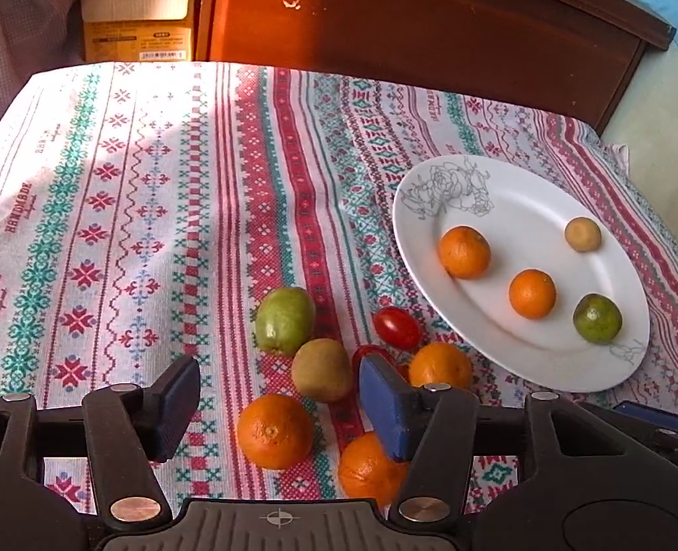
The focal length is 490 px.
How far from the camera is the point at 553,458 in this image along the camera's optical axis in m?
0.07

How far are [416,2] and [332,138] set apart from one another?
0.15m

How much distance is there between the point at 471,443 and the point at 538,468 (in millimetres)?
14

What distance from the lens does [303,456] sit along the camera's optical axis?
190 millimetres

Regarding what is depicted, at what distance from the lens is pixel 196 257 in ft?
0.83

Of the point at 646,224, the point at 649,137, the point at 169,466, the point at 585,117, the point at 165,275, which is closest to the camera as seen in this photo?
the point at 169,466

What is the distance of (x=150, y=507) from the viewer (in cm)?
6.0

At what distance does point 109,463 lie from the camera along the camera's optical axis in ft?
0.23

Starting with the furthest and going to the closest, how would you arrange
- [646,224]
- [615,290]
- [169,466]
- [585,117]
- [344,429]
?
[585,117], [646,224], [615,290], [344,429], [169,466]

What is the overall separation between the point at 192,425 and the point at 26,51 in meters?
0.45

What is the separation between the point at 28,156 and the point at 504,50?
413 mm

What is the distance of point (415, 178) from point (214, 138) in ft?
0.47

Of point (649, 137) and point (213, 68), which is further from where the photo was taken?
point (649, 137)

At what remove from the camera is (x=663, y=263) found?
367 millimetres

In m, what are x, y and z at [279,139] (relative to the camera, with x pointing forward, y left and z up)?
(0.343, 0.042, 0.097)

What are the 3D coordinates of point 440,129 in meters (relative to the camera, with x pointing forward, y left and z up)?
(0.404, -0.089, 0.123)

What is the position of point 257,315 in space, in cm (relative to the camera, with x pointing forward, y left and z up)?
(22.7, 3.8, -1.9)

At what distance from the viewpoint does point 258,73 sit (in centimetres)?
36.6

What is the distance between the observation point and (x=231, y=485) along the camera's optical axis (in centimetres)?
18.6

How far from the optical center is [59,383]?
19.0 centimetres

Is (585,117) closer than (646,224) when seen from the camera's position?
No

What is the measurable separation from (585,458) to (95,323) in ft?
0.70

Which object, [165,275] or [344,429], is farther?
[165,275]
